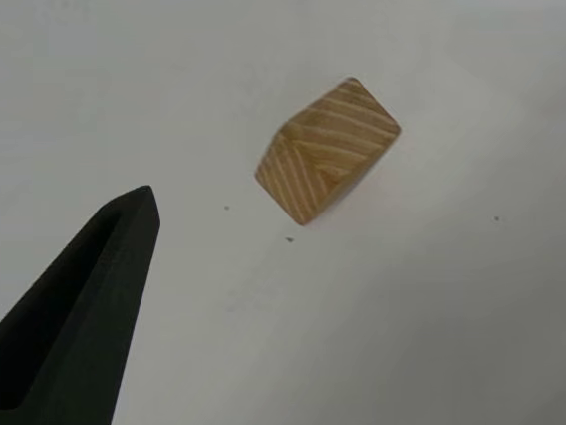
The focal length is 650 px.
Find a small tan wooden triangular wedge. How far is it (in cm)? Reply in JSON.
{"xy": [332, 141], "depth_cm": 19.8}
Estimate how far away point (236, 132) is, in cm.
22.1
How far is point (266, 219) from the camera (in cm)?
22.3
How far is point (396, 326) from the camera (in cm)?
22.0
